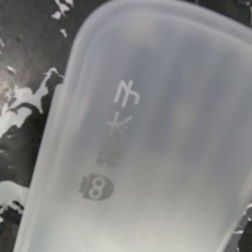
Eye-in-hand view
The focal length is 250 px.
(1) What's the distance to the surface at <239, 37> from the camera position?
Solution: 3.2 inches.
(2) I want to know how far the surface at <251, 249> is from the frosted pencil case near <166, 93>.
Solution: 2.4 inches.
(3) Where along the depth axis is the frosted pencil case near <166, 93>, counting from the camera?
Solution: 3.4 inches.
